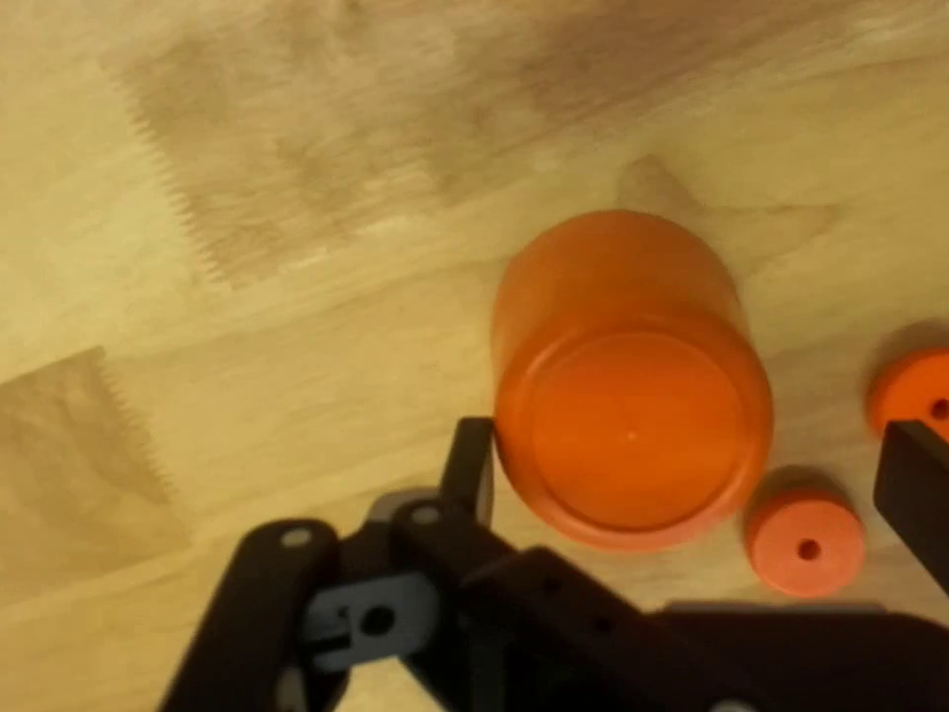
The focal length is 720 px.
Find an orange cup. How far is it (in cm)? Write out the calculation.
Position in the image: (636, 413)
Endpoints: (498, 386), (764, 374)
Span in pixels = √((764 − 498)² + (386 − 374)²) = 266 px
Physical span ≈ 5.7 cm
Distance = focal length × physical span / span in pixels = 720 × 5.7 / 266 = 15.4 cm
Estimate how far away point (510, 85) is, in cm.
20.6
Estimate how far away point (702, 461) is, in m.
0.157
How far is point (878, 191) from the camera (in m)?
0.209
